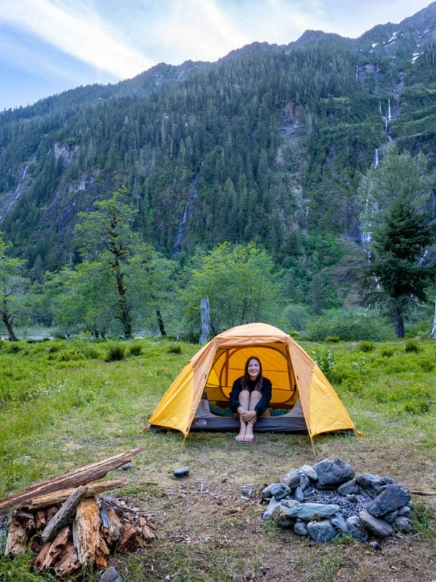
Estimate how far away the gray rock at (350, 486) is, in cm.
402.7
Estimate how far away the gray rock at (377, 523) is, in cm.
343.6
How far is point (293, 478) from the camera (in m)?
4.25
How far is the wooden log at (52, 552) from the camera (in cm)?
296.1
